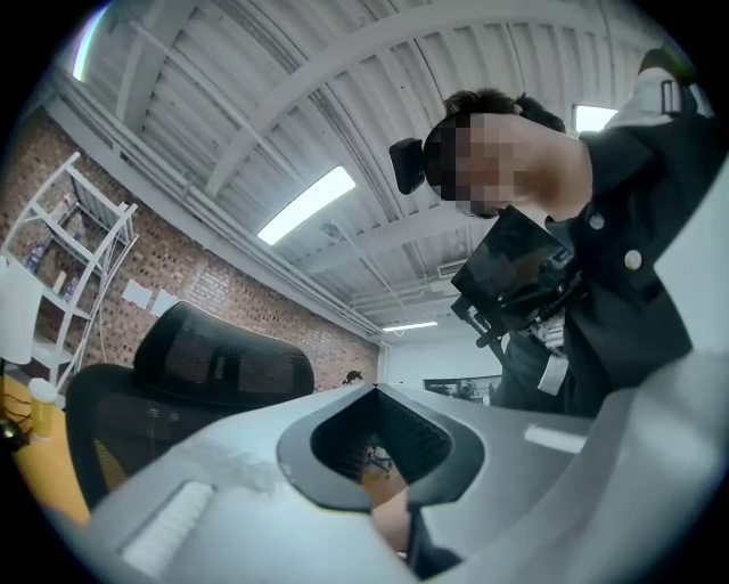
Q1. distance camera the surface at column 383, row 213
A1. 6.2 ft

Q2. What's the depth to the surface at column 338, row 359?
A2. 11.3 ft

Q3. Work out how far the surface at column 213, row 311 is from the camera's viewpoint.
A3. 5.5 ft

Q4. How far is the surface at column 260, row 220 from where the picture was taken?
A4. 6.6 ft

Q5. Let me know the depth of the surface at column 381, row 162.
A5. 4.6 ft

